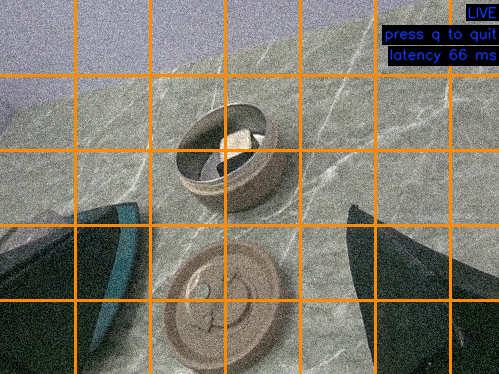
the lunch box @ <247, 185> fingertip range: 0.235m
